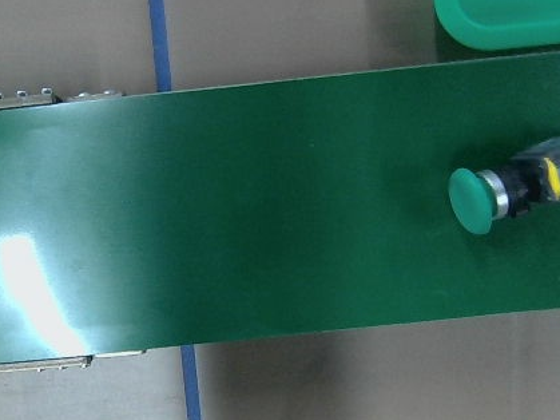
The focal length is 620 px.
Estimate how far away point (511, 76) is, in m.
0.351
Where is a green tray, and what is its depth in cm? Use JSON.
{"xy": [489, 6], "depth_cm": 41.1}
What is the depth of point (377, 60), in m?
0.419
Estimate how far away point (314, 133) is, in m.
0.357
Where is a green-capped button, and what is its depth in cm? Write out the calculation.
Position in the image: (472, 198)
Opposite edges: (457, 169), (487, 230)
Size in the image = sqrt((487 - 457)**2 + (230 - 169)**2) = 68 px
Real size ~ 3.8 cm
Depth = focal length * real size / size in the image = 620 * 3.8 / 68 = 34.6 cm
